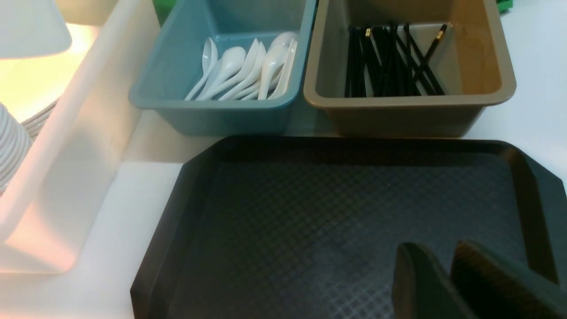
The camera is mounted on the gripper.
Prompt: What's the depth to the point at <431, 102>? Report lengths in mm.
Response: 432 millimetres

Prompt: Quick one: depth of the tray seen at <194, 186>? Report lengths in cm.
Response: 50.0 centimetres

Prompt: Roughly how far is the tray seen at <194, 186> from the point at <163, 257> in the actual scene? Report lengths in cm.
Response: 9.6 centimetres

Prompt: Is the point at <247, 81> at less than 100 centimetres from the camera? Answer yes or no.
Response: yes

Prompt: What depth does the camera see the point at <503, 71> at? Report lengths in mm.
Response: 446 millimetres

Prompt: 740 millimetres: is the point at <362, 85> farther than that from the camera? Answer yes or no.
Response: no

